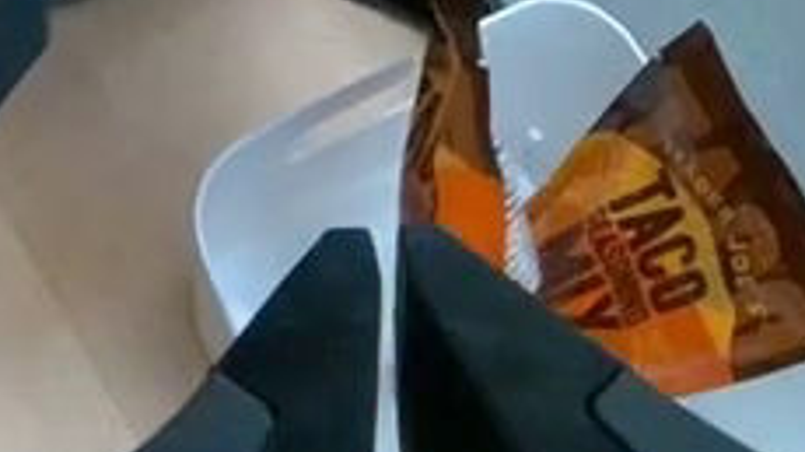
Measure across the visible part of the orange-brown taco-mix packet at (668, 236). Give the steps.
Real size ~ 7.4 cm
Edge pixels: (598, 121), (751, 373)
Size in the image = sqrt((751 - 598)**2 + (373 - 121)**2) = 295 px
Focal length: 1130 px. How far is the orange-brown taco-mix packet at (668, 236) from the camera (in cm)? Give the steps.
Distance from the camera = focal length * real size / size in the image = 1130 * 7.4 / 295 = 28.3 cm
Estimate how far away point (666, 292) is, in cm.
28.8
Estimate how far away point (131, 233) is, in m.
0.351
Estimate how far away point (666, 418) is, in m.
0.068
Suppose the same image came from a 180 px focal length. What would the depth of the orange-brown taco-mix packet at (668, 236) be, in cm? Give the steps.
Distance from the camera = focal length * real size / size in the image = 180 * 7.4 / 295 = 4.5 cm
